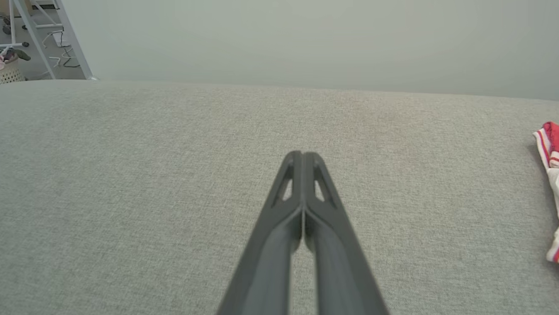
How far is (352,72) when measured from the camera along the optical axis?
646mm

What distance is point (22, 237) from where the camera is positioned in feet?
0.864

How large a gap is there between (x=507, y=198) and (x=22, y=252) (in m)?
0.401

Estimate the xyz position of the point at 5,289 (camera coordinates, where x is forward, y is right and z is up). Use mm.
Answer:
(231, -199, -96)

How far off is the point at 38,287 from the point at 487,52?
2.342 ft

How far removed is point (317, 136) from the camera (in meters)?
0.343

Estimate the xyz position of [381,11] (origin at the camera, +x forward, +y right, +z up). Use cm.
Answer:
(55.6, 19.2, 27.5)

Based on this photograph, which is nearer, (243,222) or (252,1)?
(243,222)

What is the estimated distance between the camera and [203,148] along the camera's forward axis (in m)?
0.335

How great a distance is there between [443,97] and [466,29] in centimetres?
21.6

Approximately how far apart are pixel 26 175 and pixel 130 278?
192 millimetres

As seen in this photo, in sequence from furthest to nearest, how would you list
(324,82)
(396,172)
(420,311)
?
(324,82), (396,172), (420,311)

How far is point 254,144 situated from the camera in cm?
33.6

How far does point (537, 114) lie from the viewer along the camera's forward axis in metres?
0.375

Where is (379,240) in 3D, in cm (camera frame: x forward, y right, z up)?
(23.6, 7.5, -6.2)

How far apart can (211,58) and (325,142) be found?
1.607 ft

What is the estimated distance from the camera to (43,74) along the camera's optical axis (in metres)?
1.610

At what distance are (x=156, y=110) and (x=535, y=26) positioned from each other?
0.648m

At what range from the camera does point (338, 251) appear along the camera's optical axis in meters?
0.071

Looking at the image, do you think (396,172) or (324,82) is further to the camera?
(324,82)

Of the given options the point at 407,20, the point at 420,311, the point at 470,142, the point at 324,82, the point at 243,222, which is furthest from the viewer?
the point at 324,82

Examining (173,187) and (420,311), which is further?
(173,187)

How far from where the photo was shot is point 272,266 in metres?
0.068
